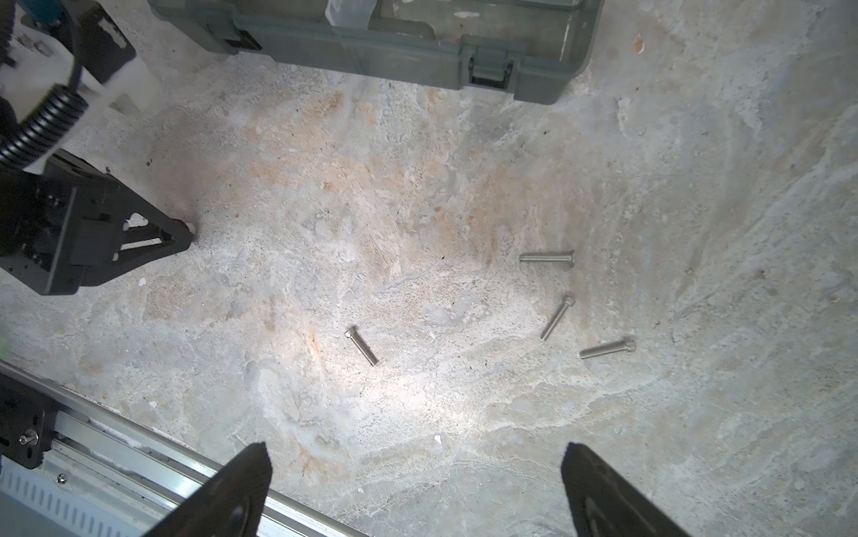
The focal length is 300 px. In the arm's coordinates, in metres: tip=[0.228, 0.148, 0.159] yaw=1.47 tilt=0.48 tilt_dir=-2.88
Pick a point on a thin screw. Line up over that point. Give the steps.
Thin screw: pixel (567, 297)
Going straight down, the gripper lands at: (445, 351)
Offset right in the picture ~ 0.088 m
Offset up in the picture ~ 0.041 m
Picture right, in the arm's axes = (cos(yaw), sin(yaw)) = (cos(1.47), sin(1.47)) = (0.101, 0.995)
Picture up, in the arm's axes = (-sin(yaw), cos(yaw)) = (-0.995, 0.101)
Move = offset right * picture right + offset up * picture up = 0.088 * (0.101, 0.995) + 0.041 * (-0.995, 0.101) = (-0.032, 0.092) m
Target = tip + move = (0.228, 0.148) + (-0.032, 0.092) = (0.196, 0.240) m
Length of the move = sqrt((-0.032)**2 + 0.092**2) = 0.097 m
Lined up before the move (within 0.02 m)? 0.097 >= 0.02, so no
